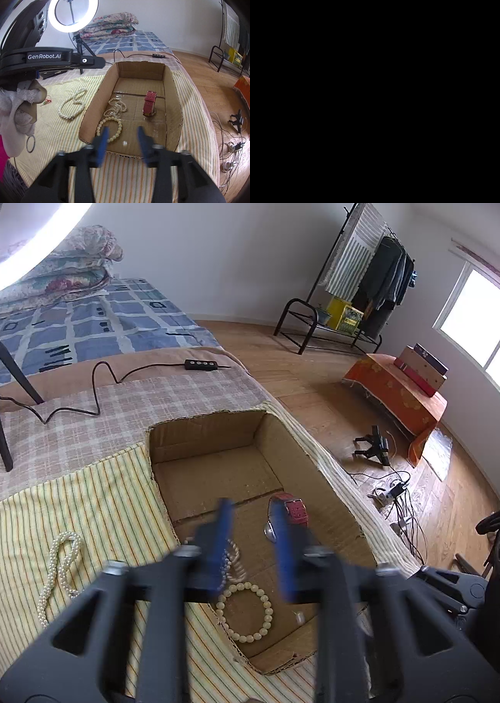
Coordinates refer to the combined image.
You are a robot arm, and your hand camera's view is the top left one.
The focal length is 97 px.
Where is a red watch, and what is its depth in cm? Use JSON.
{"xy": [149, 102], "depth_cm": 18.5}
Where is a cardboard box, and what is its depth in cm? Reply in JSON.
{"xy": [173, 93], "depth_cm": 19.7}
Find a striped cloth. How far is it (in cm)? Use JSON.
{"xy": [51, 129], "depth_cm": 22.8}
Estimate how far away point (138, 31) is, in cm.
116.7
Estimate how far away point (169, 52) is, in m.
0.512
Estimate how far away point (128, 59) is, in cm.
44.0
